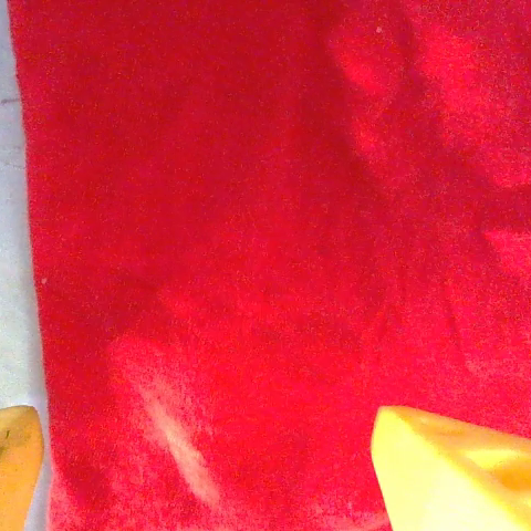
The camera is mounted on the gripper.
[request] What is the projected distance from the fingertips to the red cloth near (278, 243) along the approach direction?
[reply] 32 millimeters
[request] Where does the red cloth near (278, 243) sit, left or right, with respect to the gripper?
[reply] right
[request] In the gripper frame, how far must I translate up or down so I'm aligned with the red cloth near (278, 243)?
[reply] 30 millimeters up
